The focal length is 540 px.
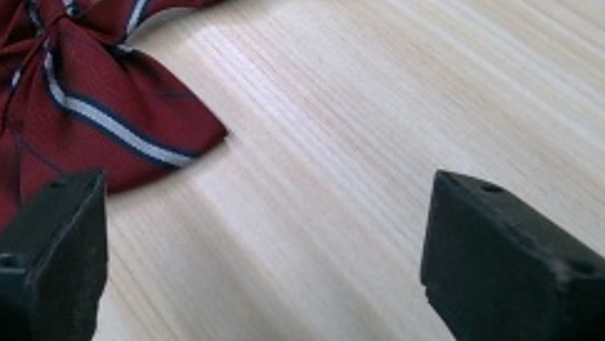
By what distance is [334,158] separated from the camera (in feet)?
0.50

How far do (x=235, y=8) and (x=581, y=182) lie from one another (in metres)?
0.11

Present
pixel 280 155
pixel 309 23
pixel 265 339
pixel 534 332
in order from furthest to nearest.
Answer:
pixel 309 23
pixel 280 155
pixel 265 339
pixel 534 332

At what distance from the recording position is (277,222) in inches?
5.64

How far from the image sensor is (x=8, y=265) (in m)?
0.06

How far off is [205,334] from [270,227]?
0.03 meters

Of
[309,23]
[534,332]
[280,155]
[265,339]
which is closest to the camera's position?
[534,332]

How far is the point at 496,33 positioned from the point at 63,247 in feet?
0.48

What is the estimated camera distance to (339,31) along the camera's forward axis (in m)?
0.17

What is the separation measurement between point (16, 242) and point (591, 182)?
0.14 m

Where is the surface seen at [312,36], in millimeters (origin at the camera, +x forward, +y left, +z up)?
(171, -3, 42)

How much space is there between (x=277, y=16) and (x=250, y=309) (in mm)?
94

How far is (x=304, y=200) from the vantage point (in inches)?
5.76

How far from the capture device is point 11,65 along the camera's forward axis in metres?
0.16

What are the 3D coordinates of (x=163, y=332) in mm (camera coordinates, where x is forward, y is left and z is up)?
(130, 34, -40)

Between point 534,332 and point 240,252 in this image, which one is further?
point 240,252

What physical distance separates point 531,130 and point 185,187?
3.74 inches

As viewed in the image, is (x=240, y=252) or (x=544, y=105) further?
(x=544, y=105)

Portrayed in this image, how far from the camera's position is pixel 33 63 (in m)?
0.15

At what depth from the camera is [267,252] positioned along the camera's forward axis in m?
0.14

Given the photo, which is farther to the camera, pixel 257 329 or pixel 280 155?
pixel 280 155

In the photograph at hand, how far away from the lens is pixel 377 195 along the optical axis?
148mm

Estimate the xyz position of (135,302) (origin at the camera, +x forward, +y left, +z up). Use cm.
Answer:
(13.3, 4.2, -3.4)
